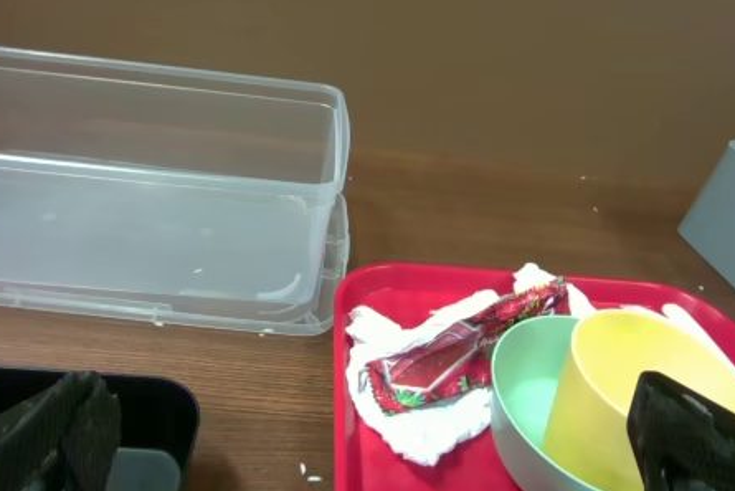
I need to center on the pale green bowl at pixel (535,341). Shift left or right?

right

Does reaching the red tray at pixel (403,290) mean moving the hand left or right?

right

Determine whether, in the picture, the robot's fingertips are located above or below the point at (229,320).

below

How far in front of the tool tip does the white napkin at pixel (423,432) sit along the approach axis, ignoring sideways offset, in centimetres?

roughly 13.1 cm

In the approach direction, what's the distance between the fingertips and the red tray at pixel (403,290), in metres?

roughly 0.259 m

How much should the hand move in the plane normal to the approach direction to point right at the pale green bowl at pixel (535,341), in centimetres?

9.5 cm right and 13.5 cm down

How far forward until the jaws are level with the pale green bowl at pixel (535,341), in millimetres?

roughly 177 mm

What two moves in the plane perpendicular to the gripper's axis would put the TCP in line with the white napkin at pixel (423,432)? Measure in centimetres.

2.6 cm right and 15.8 cm down

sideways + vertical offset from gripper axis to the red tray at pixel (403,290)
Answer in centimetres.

2.2 cm right and 15.5 cm down

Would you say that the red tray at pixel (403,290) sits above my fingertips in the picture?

yes

